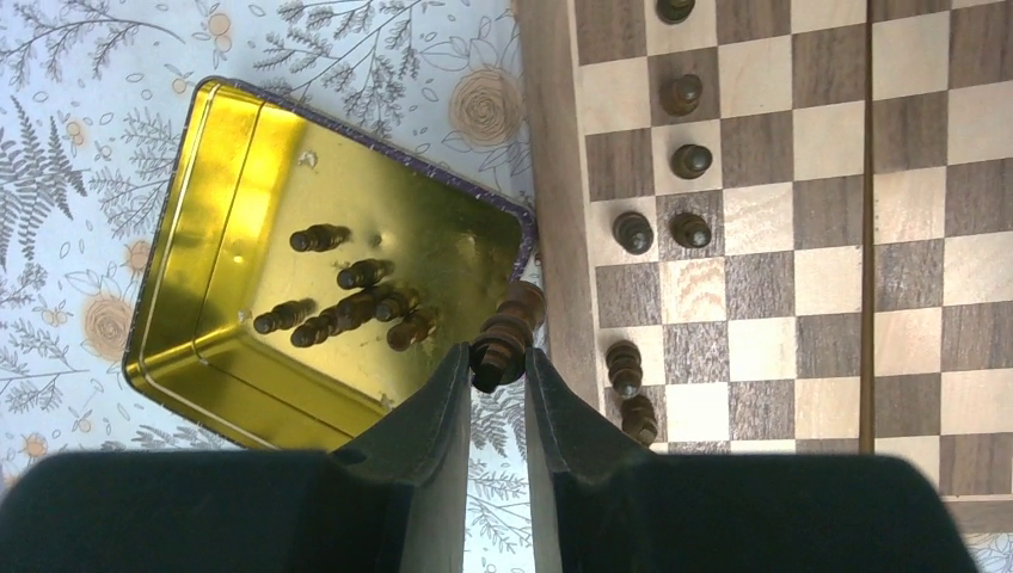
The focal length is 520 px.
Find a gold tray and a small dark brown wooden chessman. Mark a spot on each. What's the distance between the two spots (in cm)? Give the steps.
Gold tray: at (280, 170), depth ≈ 28.4 cm
Small dark brown wooden chessman: at (631, 227), depth ≈ 22.5 cm
Gap across the image ≈ 18.5 cm
Depth gap = 28.4 − 22.5 = 5.9 cm
Distance = √(gap across the image² + depth gap²) = √(18.5² + 5.9²) = 19.4 cm
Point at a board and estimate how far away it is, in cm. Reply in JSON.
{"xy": [736, 310], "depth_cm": 23.9}
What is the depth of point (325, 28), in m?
0.270
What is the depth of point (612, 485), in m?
0.039
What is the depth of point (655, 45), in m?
0.223
